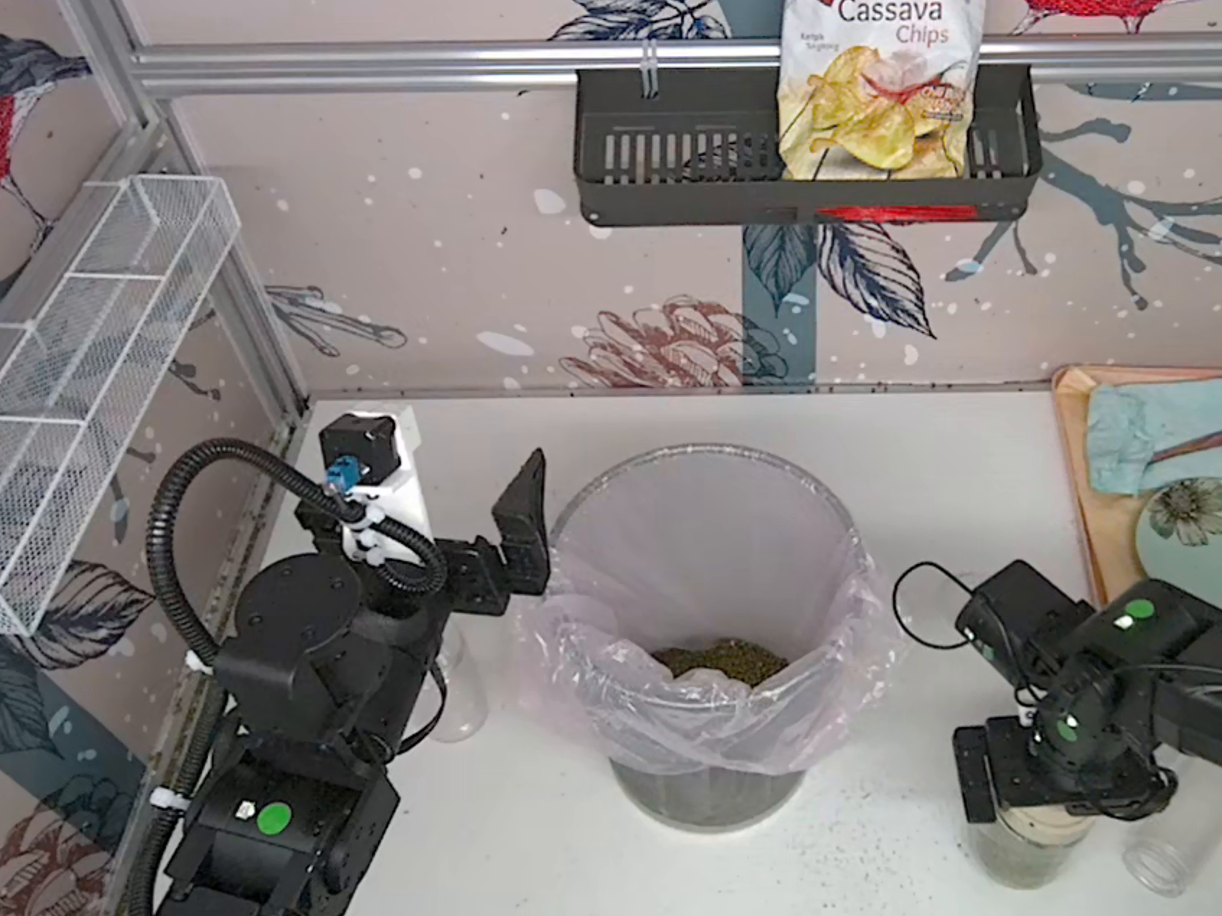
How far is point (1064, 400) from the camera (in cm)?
123.0
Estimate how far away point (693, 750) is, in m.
0.719
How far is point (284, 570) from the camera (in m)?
0.498
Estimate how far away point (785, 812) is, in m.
0.910
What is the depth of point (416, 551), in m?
0.556
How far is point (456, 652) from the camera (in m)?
0.892
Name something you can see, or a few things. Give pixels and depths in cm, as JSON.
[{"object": "mesh waste bin", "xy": [700, 799], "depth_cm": 84.7}, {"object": "mung beans in bin", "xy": [737, 659], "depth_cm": 99.0}, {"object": "iridescent pink utensil", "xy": [1170, 452], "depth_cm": 116.7}, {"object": "teal folded cloth", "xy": [1149, 434], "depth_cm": 118.7}]
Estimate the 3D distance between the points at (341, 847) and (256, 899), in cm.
4.1
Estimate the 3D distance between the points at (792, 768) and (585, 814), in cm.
24.2
